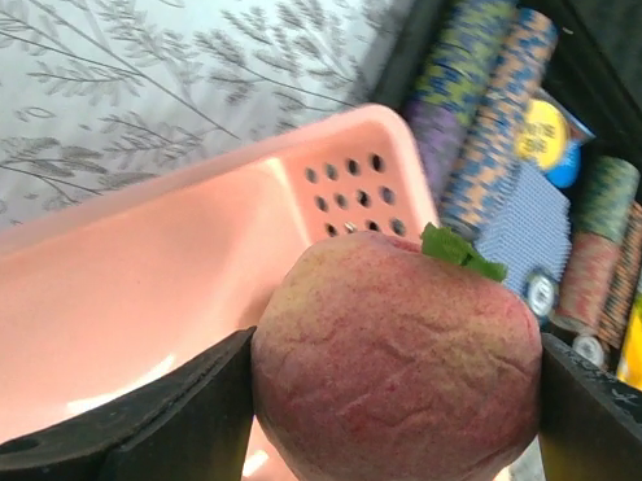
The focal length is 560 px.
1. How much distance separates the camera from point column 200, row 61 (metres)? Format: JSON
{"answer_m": 0.271}
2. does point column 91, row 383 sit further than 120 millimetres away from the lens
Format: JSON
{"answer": true}
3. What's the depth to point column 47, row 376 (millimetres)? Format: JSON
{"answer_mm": 233}
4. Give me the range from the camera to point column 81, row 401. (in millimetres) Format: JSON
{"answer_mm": 239}
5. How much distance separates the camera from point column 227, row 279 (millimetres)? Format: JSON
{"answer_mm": 275}
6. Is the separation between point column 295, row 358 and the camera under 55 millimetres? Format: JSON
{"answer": false}
